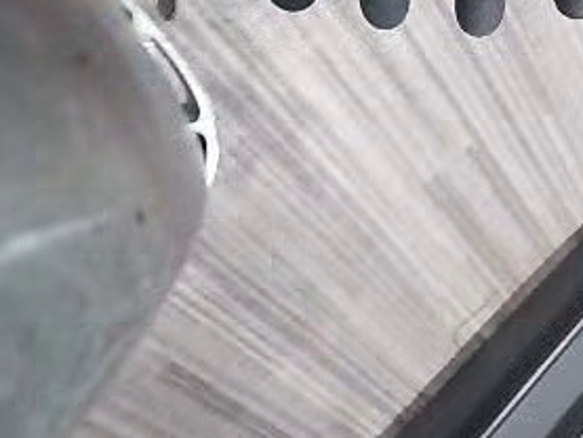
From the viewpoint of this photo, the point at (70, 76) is 17.9 cm away.
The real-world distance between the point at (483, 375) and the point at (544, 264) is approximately 18.8 cm.
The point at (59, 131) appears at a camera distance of 16.9 cm.
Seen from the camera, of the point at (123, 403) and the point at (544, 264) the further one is the point at (544, 264).
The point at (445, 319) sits 90.6 cm from the camera.
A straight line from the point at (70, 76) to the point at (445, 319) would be 79.7 cm long.
